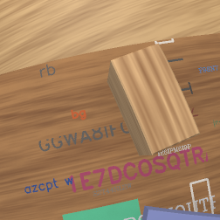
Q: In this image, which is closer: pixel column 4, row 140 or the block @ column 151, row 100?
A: block @ column 151, row 100
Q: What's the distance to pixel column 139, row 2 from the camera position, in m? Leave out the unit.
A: 0.263
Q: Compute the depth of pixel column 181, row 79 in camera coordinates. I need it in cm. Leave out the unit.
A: 25.1
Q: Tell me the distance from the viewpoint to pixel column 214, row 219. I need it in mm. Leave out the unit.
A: 210
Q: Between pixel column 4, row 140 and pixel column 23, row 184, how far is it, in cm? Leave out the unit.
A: 4.4
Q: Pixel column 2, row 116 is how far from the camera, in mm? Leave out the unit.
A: 235
